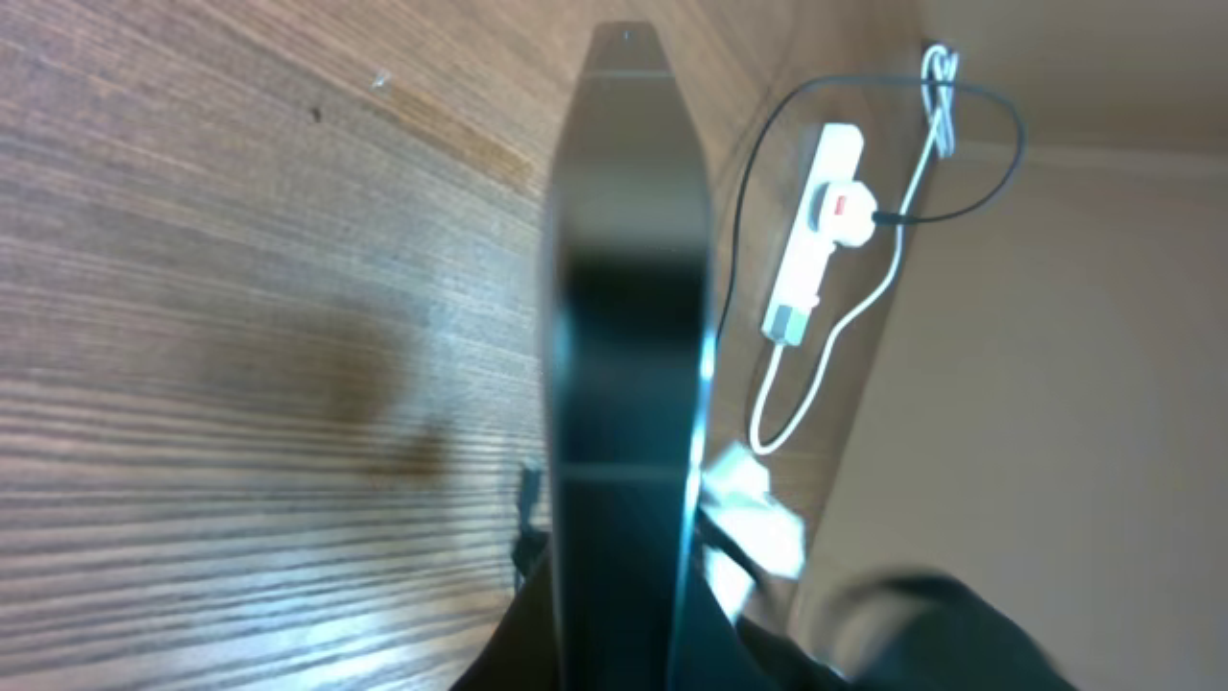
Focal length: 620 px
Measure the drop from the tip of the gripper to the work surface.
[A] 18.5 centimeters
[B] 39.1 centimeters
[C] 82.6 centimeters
A

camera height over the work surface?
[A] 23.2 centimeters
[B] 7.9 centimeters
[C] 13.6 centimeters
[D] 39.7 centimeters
A

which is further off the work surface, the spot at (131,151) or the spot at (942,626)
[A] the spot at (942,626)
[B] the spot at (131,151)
A

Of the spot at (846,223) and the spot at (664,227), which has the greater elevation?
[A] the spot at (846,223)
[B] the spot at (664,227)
B

